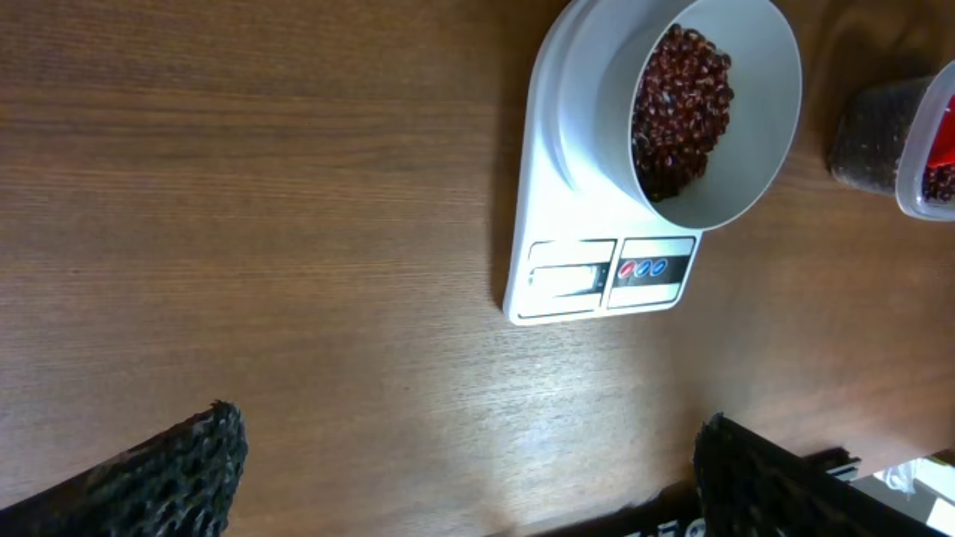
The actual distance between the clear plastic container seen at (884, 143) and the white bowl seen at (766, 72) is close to 18.5 cm.
